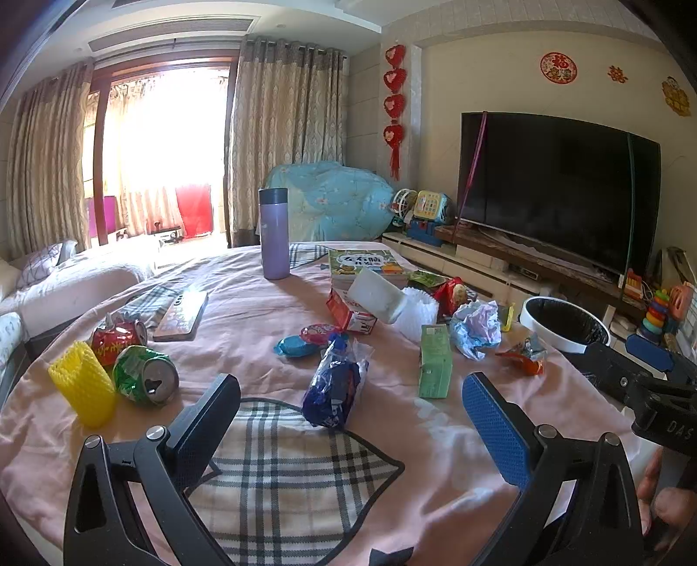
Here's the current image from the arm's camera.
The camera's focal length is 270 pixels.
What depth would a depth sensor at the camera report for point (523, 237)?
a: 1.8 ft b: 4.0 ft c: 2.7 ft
b
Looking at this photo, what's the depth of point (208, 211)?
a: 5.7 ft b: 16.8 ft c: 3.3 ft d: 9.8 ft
d
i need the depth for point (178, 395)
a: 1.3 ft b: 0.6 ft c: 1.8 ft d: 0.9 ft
d
